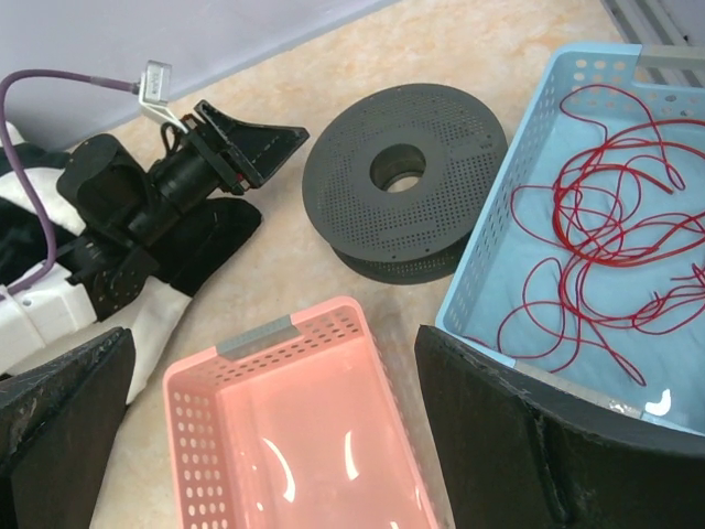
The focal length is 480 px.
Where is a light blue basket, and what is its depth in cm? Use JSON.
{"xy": [696, 396], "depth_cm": 35.8}
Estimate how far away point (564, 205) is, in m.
0.449
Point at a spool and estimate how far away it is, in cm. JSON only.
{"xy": [418, 137], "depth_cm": 47.2}
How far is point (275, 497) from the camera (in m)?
0.462
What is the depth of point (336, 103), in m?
0.618
